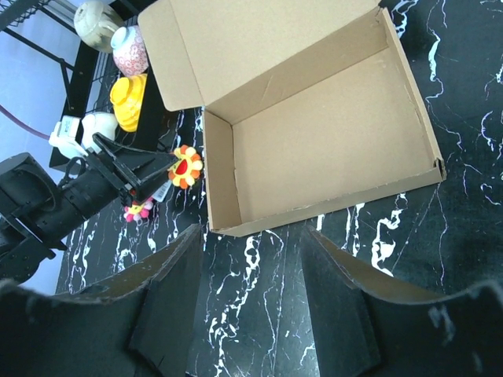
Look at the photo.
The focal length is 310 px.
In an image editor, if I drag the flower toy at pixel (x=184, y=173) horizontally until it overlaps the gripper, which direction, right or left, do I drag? right
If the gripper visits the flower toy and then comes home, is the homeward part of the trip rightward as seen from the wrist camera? yes
